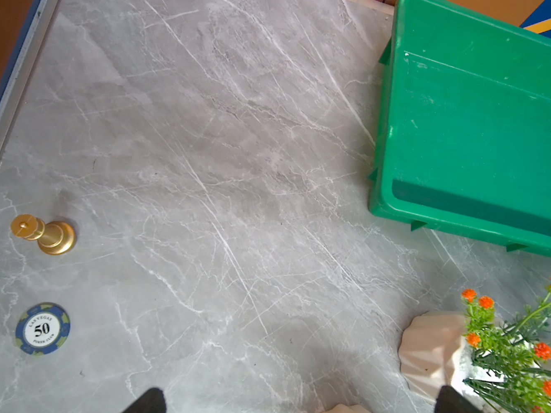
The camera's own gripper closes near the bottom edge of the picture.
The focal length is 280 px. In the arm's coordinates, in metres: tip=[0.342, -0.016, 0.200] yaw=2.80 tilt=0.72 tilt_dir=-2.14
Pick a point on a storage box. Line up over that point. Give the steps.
Storage box: at (516, 142)
Spot straight below the gripper: (266, 345)
Gap right in the image ≈ 0.327 m
Gap up in the image ≈ 0.235 m
Image right, in the arm's axes = (cos(yaw), sin(yaw)) = (cos(2.80), sin(2.80)) = (-0.942, 0.335)
Image up, in the arm's axes = (-sin(yaw), cos(yaw)) = (-0.335, -0.942)
Move = gap right × image right + gap up × image up = 0.327 × (-0.942, 0.335) + 0.235 × (-0.335, -0.942) = (-0.387, -0.112) m
New position = tip + move = (0.342, -0.016) + (-0.387, -0.112) = (-0.045, -0.128) m
Length of the move = √((-0.387)² + (-0.112)²) = 0.403 m
Lined up before the move (within 0.02 m)? 0.403 ≥ 0.02, so no
